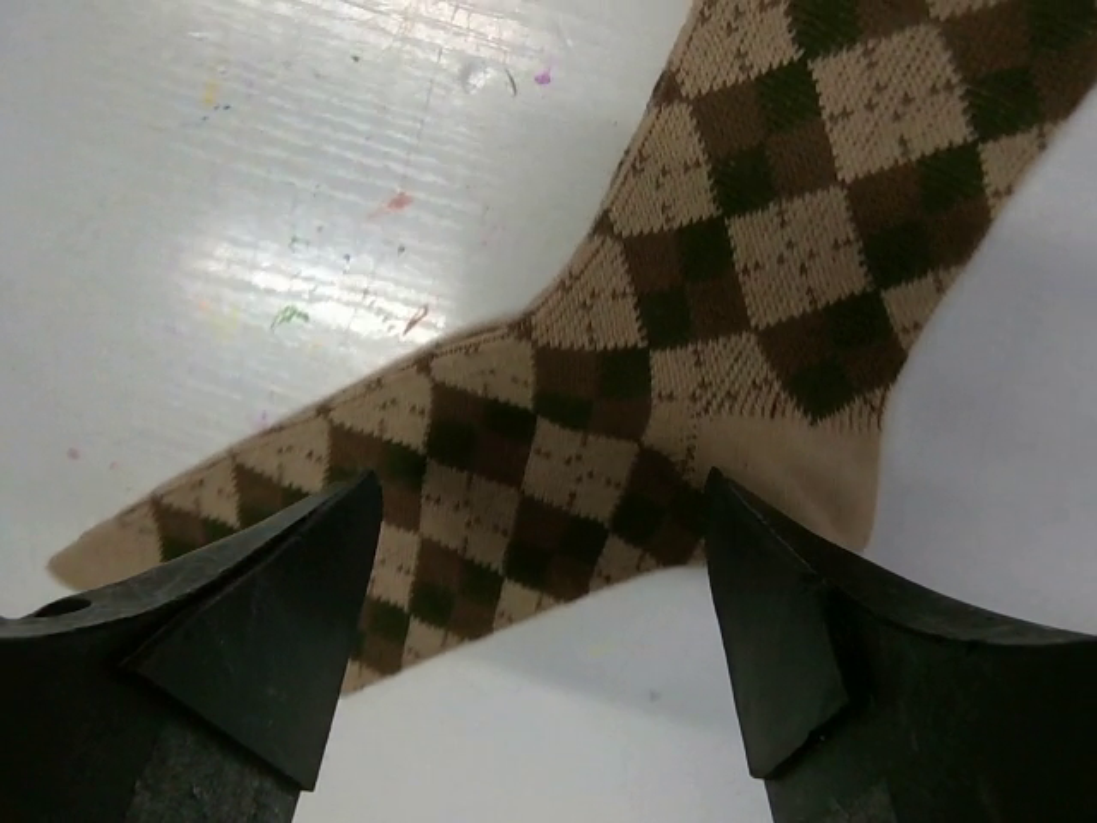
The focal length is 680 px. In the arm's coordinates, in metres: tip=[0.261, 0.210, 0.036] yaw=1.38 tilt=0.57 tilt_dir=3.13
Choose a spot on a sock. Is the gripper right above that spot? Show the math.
Sock: pixel (828, 153)
Spot straight below the gripper: (550, 458)
Gap right in the image ≈ 0.059 m
Gap up in the image ≈ 0.070 m
Image right, in the arm's axes = (cos(yaw), sin(yaw)) = (cos(1.38), sin(1.38)) = (0.190, 0.982)
Image up, in the arm's axes = (-sin(yaw), cos(yaw)) = (-0.982, 0.190)
Move = gap right × image right + gap up × image up = 0.059 × (0.190, 0.982) + 0.070 × (-0.982, 0.190) = (-0.058, 0.071) m
New position = tip + move = (0.261, 0.210) + (-0.058, 0.071) = (0.203, 0.281) m
Distance to move = √((-0.058)² + 0.071²) = 0.092 m
Lined up (within 0.02 m)? 0.092 ≥ 0.02, so no
